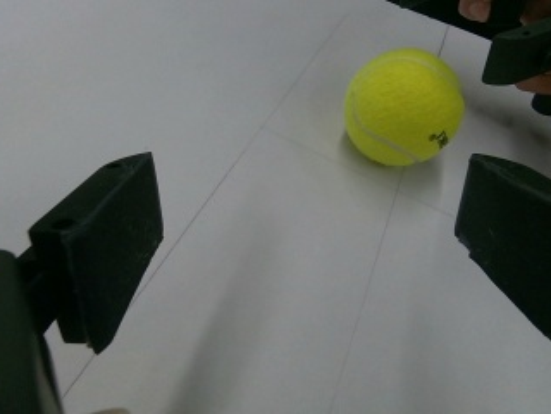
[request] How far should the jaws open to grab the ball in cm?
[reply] It's about 6.4 centimeters across.
